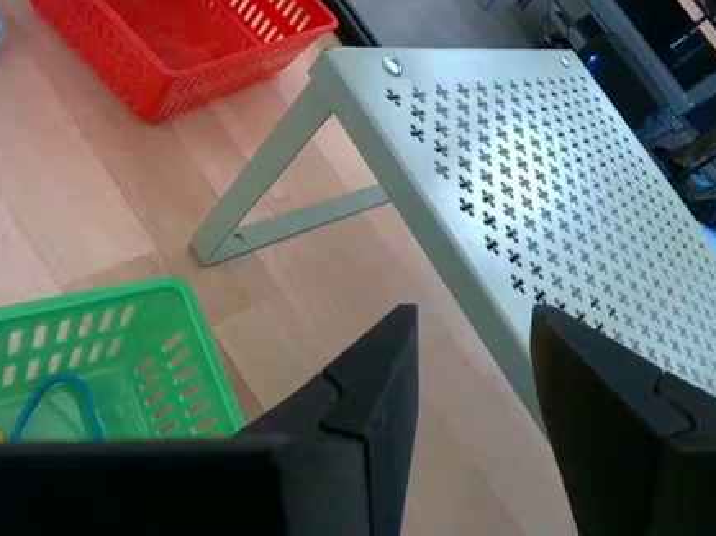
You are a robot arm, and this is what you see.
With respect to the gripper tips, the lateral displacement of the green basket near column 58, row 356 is 6.0 inches to the left.
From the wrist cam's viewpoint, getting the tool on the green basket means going down.
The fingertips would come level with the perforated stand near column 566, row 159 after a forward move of 6.7 inches.
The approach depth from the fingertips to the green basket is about 3.0 inches.
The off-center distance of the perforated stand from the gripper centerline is 2.2 inches to the right.
